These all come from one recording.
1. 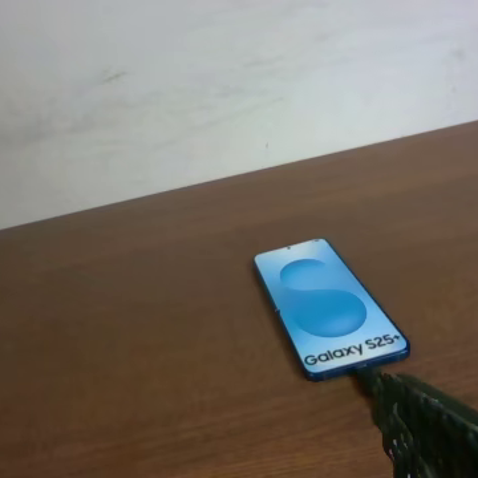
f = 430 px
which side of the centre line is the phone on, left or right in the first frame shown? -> right
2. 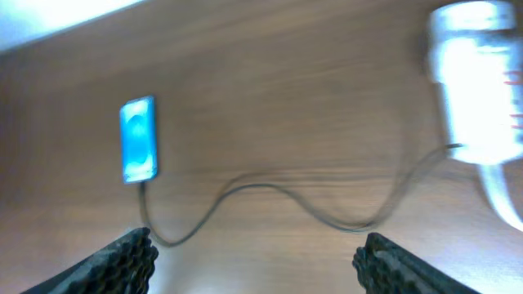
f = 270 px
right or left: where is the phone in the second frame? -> left
